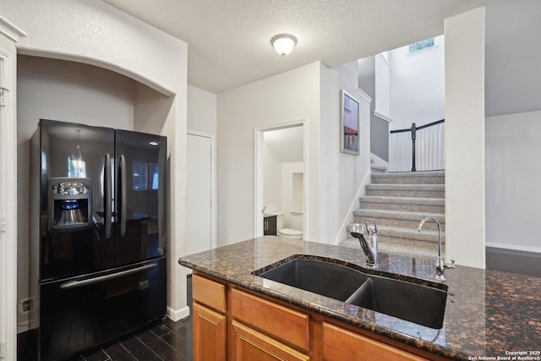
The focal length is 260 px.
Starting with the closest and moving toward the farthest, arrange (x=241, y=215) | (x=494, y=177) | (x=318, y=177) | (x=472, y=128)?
1. (x=472, y=128)
2. (x=318, y=177)
3. (x=241, y=215)
4. (x=494, y=177)

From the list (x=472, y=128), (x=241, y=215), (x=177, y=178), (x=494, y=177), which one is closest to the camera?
(x=472, y=128)

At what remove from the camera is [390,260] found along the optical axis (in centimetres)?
147

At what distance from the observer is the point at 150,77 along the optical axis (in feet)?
7.85

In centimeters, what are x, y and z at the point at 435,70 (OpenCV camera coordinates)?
(365, -243, 571)

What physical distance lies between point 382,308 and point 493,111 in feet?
18.7

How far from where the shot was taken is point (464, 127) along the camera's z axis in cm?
214

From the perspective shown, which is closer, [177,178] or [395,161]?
[177,178]

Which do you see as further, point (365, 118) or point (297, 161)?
point (297, 161)

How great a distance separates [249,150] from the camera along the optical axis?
3.78 meters

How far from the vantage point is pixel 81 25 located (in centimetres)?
197

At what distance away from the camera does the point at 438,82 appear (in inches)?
223

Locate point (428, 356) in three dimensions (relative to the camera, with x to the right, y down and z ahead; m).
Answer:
(0.47, 0.52, 0.76)

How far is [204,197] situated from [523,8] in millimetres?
4059

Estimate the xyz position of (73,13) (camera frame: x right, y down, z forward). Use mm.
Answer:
(-1468, -1244, 1928)

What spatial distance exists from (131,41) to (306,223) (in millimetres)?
2558

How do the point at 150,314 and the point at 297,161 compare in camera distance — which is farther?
the point at 297,161

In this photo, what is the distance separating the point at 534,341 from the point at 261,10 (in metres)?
2.54

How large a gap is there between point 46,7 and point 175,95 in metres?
1.07

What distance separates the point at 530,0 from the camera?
2066 millimetres

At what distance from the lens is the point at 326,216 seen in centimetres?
318

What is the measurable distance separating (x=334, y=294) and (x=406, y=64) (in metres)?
6.40

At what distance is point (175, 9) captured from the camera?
2.19 m
